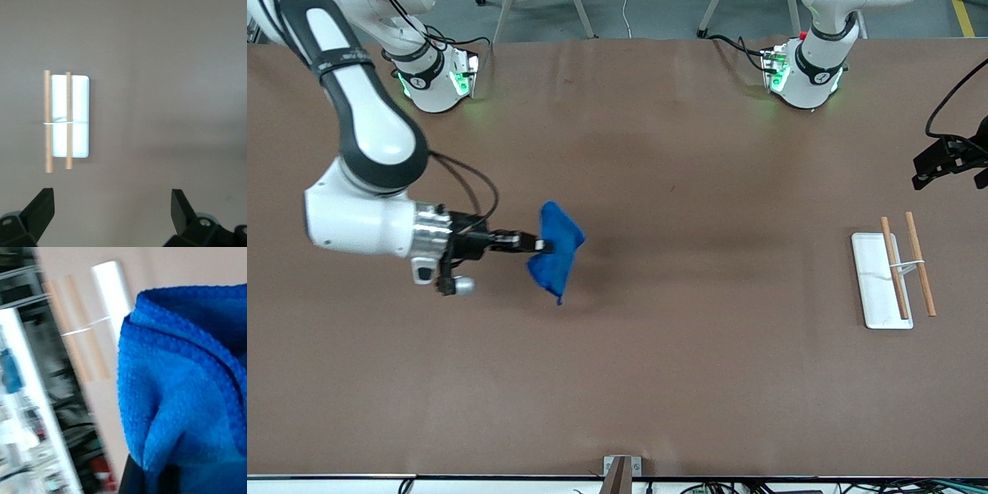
Prompt: Looking at this photo, what's the depth of pixel (x=161, y=416)?
Response: Around 13.0 cm.

Prompt: Work out how far pixel (x=121, y=266) is from the camera's viewpoint.
Response: Depth: 84.4 cm.

Prompt: How much further from the lens than pixel (x=193, y=340) is pixel (x=68, y=312)?
Response: It's 78.4 cm farther away.

